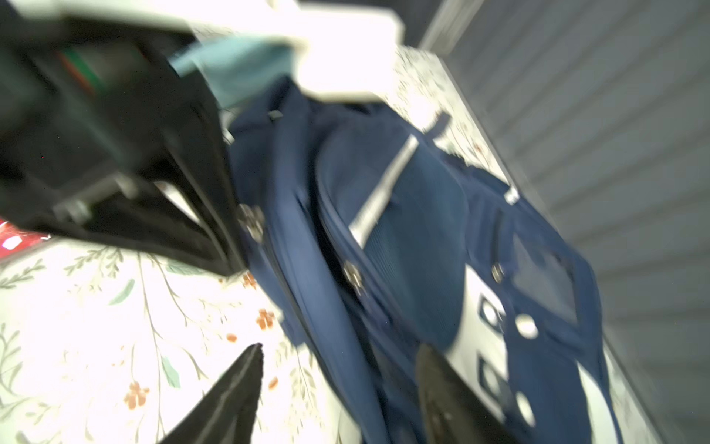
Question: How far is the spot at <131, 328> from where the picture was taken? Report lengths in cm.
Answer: Estimated at 19.1 cm.

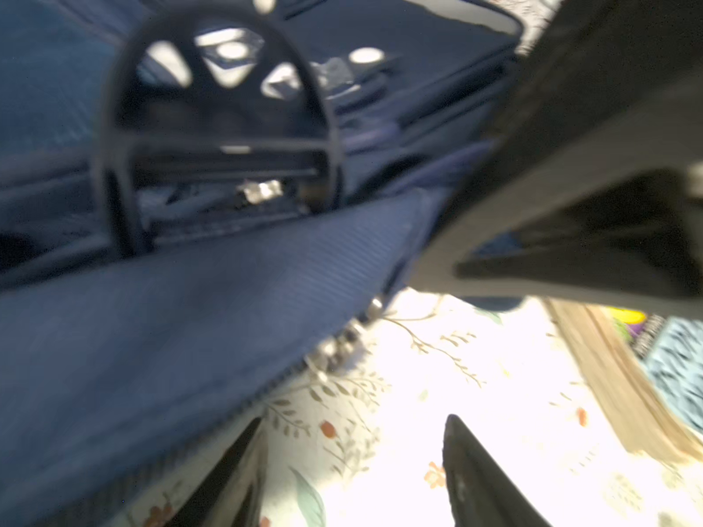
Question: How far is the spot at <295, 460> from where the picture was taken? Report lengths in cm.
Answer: Estimated at 15.0 cm.

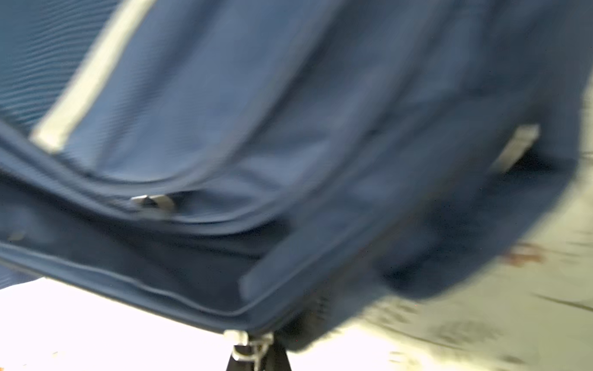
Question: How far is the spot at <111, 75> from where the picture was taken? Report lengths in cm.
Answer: Estimated at 6.8 cm.

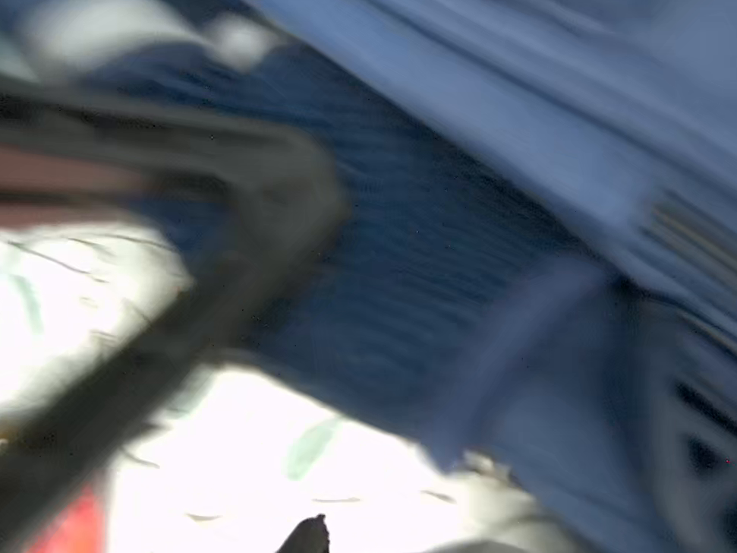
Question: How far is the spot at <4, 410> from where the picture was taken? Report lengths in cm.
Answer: Estimated at 21.6 cm.

